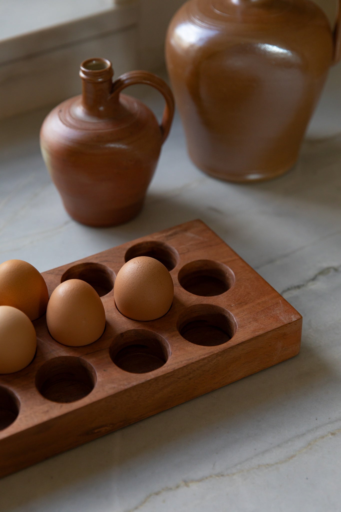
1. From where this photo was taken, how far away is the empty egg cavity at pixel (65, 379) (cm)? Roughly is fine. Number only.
61
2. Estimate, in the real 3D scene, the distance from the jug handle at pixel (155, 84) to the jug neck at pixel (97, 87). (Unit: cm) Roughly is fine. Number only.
5
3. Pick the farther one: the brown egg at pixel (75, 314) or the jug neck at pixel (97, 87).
jug neck
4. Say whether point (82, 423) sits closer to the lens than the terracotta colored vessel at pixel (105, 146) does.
Yes
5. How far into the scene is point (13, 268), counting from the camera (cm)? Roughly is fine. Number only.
61
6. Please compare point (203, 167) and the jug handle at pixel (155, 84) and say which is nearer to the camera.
jug handle at pixel (155, 84)
